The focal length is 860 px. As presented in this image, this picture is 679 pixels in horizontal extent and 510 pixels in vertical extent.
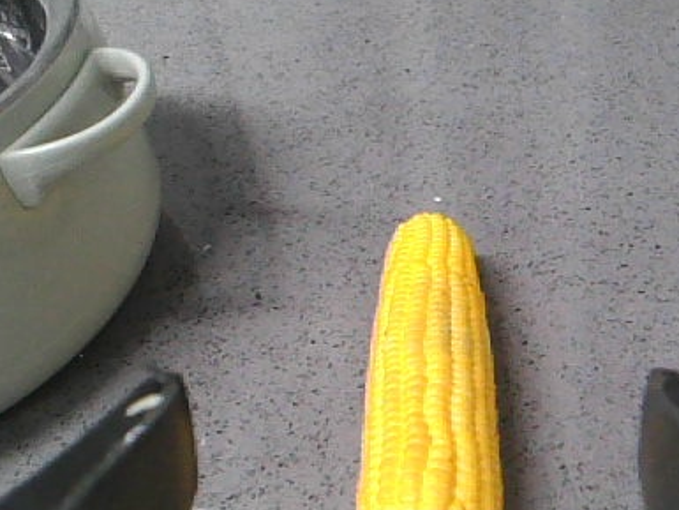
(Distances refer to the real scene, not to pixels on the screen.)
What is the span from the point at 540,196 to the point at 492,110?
3.20 inches

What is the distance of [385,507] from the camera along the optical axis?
28.1 cm

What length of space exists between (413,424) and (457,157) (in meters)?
0.21

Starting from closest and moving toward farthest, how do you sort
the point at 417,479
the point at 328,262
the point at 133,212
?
1. the point at 417,479
2. the point at 133,212
3. the point at 328,262

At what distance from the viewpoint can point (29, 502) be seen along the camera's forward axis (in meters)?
0.08

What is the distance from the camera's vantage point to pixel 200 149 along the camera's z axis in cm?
50.8

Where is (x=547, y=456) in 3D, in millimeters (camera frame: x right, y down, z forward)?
(80, 77, 333)

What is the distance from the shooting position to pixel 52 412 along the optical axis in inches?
15.25

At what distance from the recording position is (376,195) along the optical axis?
1.496 ft

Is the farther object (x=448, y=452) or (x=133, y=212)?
(x=133, y=212)

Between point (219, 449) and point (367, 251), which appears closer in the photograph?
point (219, 449)

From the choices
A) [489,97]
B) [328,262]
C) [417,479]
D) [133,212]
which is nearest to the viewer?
[417,479]

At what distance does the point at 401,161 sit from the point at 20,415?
0.22 m

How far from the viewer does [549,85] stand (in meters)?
0.50

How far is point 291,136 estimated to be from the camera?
50.4 centimetres

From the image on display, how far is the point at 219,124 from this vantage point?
52.3cm

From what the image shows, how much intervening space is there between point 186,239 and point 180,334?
65 millimetres

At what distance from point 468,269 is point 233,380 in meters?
0.11

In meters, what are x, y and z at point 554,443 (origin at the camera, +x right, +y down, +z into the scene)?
(0.084, 0.073, 0.336)

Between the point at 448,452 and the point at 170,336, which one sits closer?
the point at 448,452

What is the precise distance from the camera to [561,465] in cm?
32.9

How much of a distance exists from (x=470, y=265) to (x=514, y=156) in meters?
0.12

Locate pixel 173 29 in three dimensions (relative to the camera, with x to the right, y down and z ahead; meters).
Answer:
(-0.116, -0.159, 0.610)
